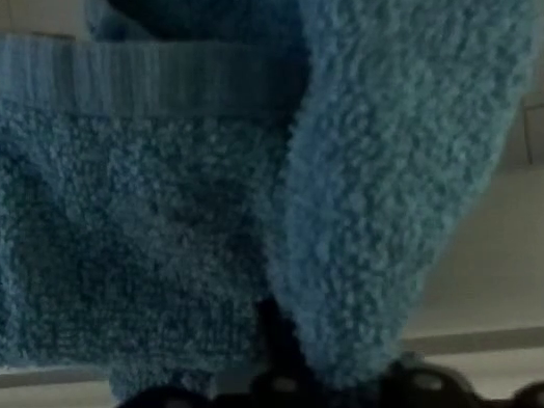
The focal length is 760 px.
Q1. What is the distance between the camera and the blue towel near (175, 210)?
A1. 147 millimeters.

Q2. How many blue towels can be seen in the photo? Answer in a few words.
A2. One blue towel

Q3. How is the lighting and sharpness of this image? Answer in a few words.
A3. Dim and somewhat blurry

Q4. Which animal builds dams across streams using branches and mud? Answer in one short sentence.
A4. Beavers build dams across streams using branches and mud.

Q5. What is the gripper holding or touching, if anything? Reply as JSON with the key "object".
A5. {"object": "blue towel"}

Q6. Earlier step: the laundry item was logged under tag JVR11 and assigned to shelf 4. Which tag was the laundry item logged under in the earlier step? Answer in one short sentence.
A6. The laundry item was logged under tag JVR11.

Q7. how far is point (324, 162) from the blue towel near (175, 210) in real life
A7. 38 millimeters.

